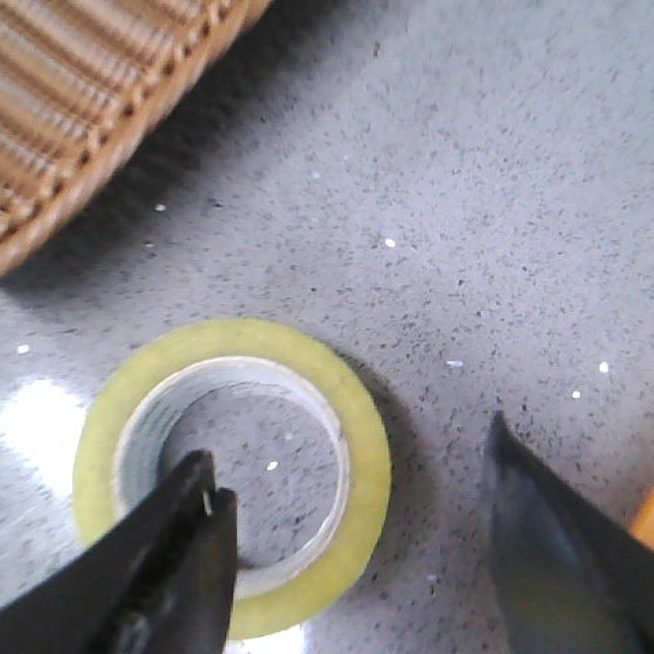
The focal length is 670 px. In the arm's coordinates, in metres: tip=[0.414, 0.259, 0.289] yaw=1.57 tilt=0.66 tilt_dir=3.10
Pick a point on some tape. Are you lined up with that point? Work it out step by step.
Tape: pixel (213, 354)
Spot straight below the gripper: (345, 507)
Error right in the image ~ -0.047 m
Error up in the image ~ 0.054 m
Image right, in the arm's axes = (cos(yaw), sin(yaw)) = (cos(1.57), sin(1.57)) = (0.001, 1.000)
Image up, in the arm's axes = (-sin(yaw), cos(yaw)) = (-1.000, 0.001)
Move = error right * image right + error up * image up = -0.047 * (0.001, 1.000) + 0.054 * (-1.000, 0.001) = (-0.054, -0.047) m
Target = tip + move = (0.414, 0.259) + (-0.054, -0.047) = (0.360, 0.212) m
Distance to move = sqrt((-0.054)**2 + (-0.047)**2) = 0.072 m
Lined up (within 0.02 m)? 0.072 >= 0.02, so no
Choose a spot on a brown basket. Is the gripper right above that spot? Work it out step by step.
Brown basket: pixel (37, 94)
Spot straight below the gripper: (345, 507)
Error right in the image ~ -0.133 m
Error up in the image ~ 0.179 m
Image right, in the arm's axes = (cos(yaw), sin(yaw)) = (cos(1.57), sin(1.57)) = (0.001, 1.000)
Image up, in the arm's axes = (-sin(yaw), cos(yaw)) = (-1.000, 0.001)
Move = error right * image right + error up * image up = -0.133 * (0.001, 1.000) + 0.179 * (-1.000, 0.001) = (-0.179, -0.133) m
Target = tip + move = (0.414, 0.259) + (-0.179, -0.133) = (0.235, 0.126) m
Distance to move = sqrt((-0.179)**2 + (-0.133)**2) = 0.223 m
Lined up (within 0.02 m)? 0.223 >= 0.02, so no
